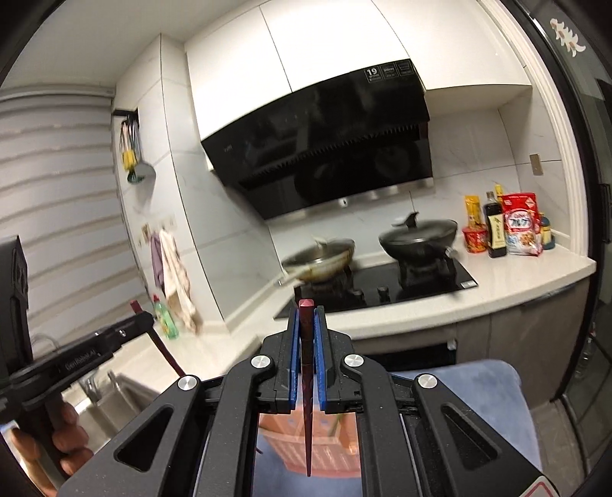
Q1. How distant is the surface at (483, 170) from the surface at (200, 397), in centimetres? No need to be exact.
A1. 133 centimetres

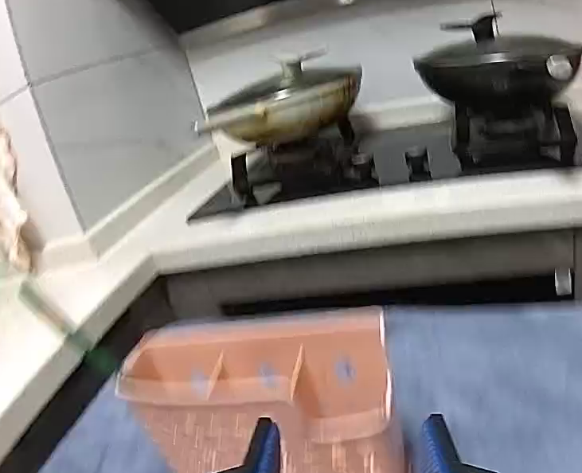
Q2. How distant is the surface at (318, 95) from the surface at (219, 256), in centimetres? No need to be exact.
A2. 34 centimetres

